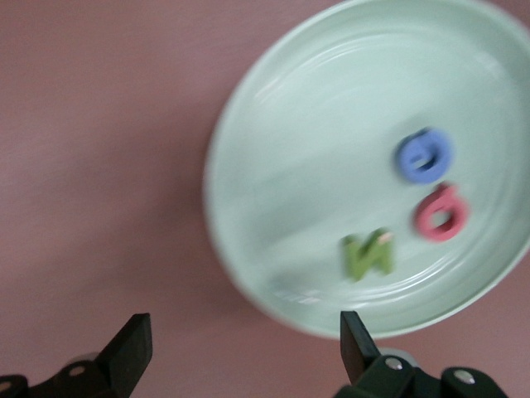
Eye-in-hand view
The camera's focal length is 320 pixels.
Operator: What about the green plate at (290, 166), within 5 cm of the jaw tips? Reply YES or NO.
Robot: NO.
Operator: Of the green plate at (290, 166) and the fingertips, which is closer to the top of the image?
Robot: The green plate at (290, 166).
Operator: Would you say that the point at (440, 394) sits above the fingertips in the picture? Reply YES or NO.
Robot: NO.
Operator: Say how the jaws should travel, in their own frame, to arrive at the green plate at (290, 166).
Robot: Right 2.5 cm; up 7.6 cm; forward 3.5 cm.
